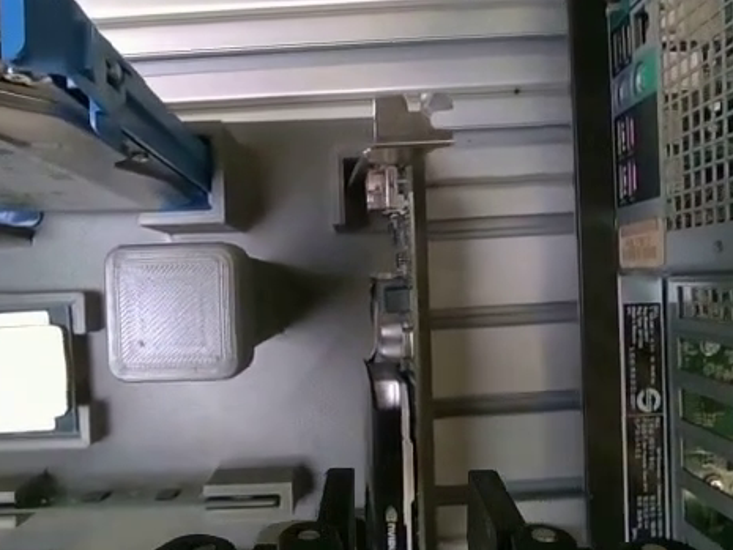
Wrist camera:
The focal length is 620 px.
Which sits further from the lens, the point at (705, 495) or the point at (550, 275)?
The point at (550, 275) sits farther back.
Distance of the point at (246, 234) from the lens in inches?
Roughly 10.6 inches.
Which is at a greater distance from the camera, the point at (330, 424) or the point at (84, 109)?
The point at (330, 424) is deeper.
